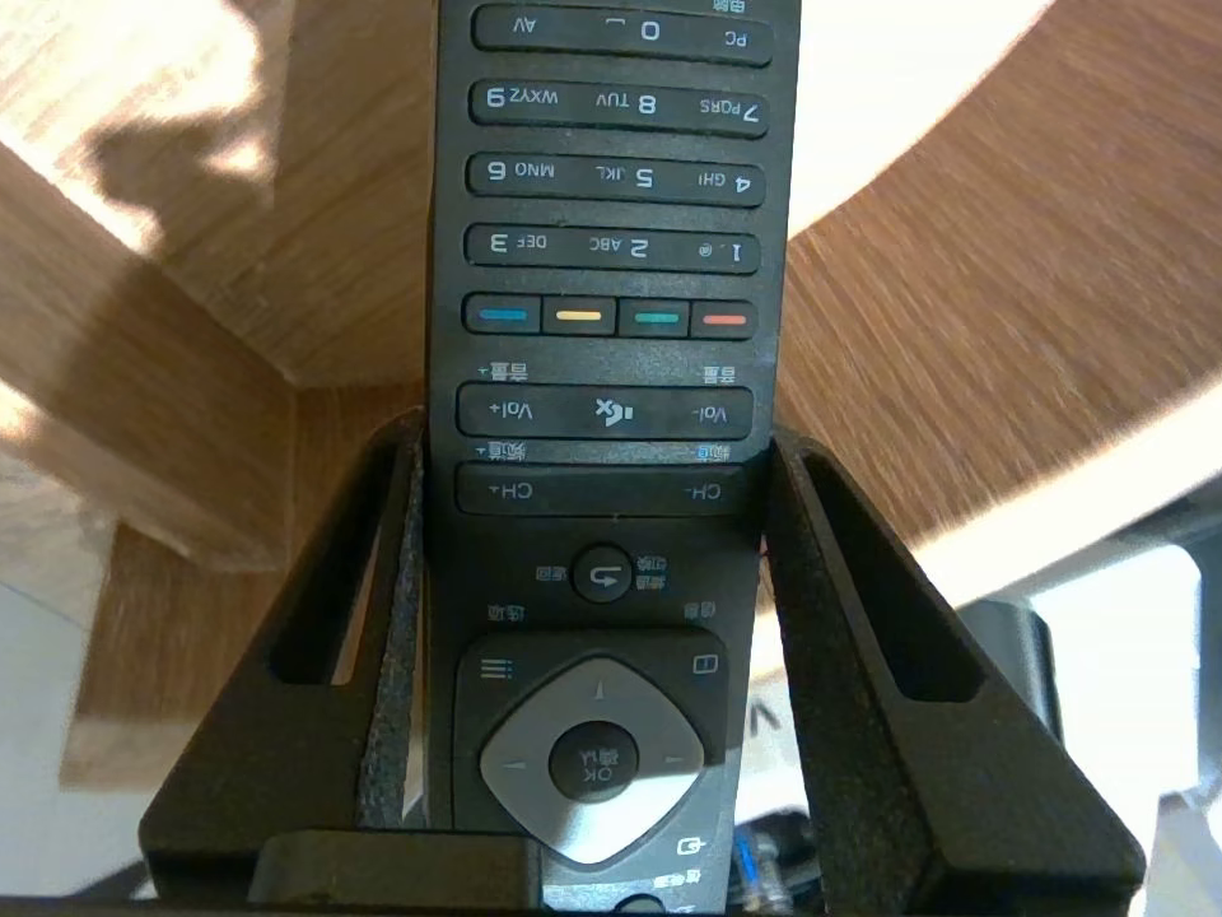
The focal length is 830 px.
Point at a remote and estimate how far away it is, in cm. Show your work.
Pixel: (612, 256)
Edge pixels: (427, 447), (766, 457)
Span in pixels = sqrt((766 - 427)**2 + (457 - 447)**2) = 339 px
Actual span ~ 4.2 cm
Depth = focal length * actual span / span in pixels = 830 * 4.2 / 339 = 10.3 cm
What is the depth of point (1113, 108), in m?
0.17
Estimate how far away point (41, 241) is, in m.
0.17
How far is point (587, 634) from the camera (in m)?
0.10
